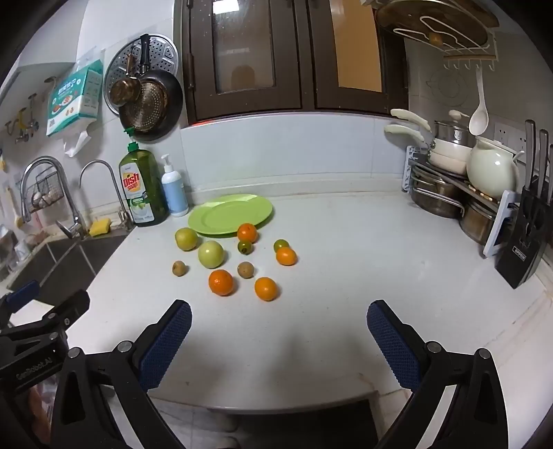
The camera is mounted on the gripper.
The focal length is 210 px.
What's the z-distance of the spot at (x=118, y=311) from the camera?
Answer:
The camera sees the spot at (x=118, y=311) at a depth of 0.282 meters.
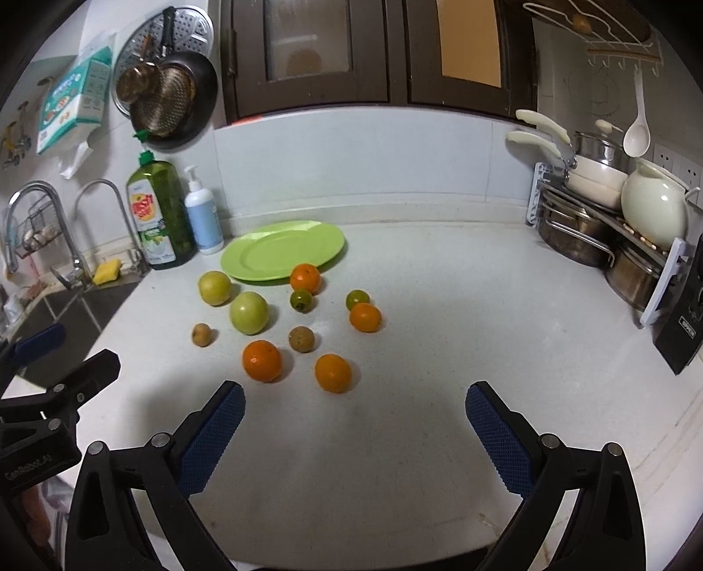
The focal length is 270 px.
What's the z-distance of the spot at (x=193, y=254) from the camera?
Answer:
The camera sees the spot at (x=193, y=254) at a depth of 0.495 meters.
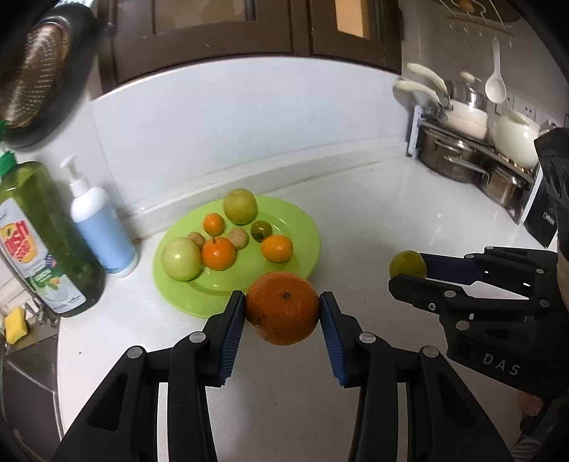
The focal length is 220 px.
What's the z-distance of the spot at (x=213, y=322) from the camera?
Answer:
The camera sees the spot at (x=213, y=322) at a depth of 0.093 meters.
